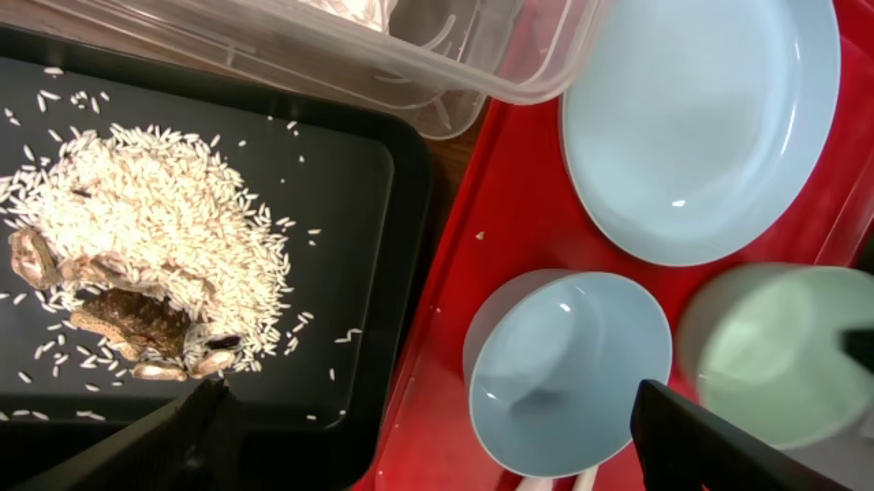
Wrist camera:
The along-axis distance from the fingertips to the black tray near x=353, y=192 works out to 5.6 inches.
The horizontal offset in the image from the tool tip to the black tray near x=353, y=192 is 1.7 inches left.
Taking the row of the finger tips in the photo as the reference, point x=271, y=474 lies below it.
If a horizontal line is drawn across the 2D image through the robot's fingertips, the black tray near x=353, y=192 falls above it.
